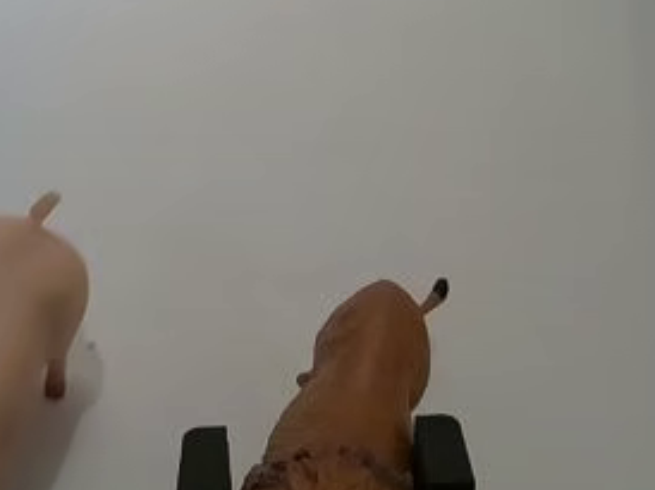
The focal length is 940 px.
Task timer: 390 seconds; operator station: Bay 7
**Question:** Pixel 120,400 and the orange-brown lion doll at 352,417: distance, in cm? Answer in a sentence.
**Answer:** Measured in 3D, the distance from pixel 120,400 to the orange-brown lion doll at 352,417 is 8.0 cm.

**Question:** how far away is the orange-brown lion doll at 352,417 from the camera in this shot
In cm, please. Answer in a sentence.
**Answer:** The distance from the camera to the orange-brown lion doll at 352,417 is 16.7 cm.

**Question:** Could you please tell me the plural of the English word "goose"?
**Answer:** Geese

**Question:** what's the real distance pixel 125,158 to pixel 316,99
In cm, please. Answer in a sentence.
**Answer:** Pixel 125,158 and pixel 316,99 are 7.4 cm apart.

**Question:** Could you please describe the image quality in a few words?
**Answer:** Dim and slightly blurry

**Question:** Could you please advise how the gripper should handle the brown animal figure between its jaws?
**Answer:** Close the jaws gently around the body and avoid pulling on the thin tail.

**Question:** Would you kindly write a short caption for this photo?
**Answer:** A brown toy animal sits between two black gripper jaws, with a paler toy animal at the left edge.

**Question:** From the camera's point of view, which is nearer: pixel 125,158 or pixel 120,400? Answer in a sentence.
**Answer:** Comparing pixel 125,158 with pixel 120,400, the nearer to the camera is pixel 120,400.

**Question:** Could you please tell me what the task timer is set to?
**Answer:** 390 seconds

